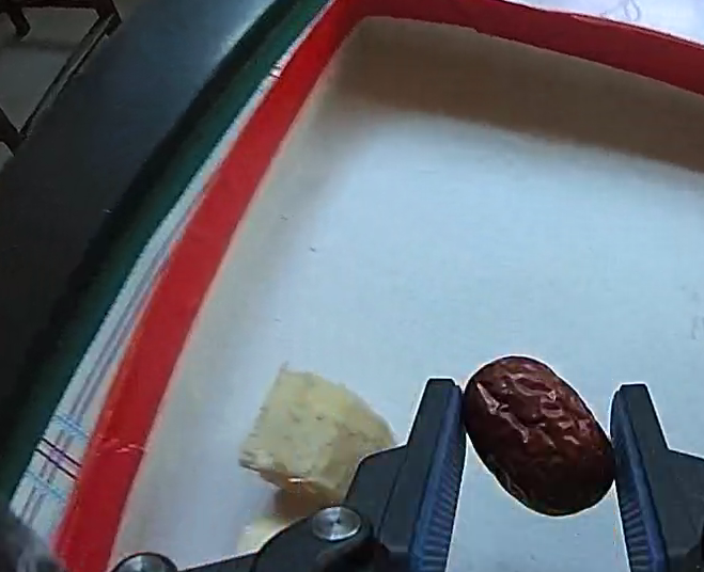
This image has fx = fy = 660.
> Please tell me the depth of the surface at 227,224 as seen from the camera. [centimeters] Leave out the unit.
18.0
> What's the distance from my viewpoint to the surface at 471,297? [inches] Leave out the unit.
6.9
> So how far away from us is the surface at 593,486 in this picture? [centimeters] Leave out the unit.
10.5
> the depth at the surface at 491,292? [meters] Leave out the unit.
0.175
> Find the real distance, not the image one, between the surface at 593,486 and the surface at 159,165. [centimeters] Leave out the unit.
16.9
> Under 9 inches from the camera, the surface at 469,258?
yep
